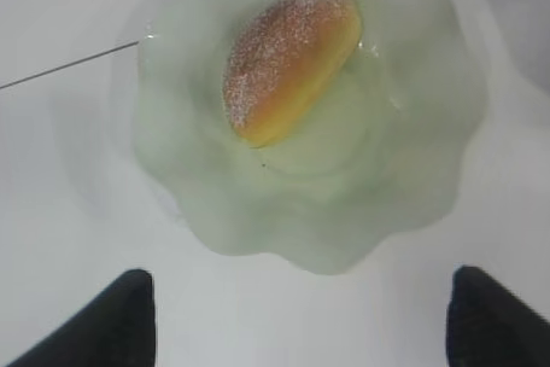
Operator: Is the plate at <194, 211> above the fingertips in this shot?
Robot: Yes.
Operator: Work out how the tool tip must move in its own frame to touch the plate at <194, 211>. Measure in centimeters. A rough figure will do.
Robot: Shift 6 centimetres left, 9 centimetres down and 22 centimetres forward.
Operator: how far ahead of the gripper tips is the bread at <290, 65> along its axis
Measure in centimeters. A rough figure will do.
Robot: Roughly 25 centimetres ahead of the tips.
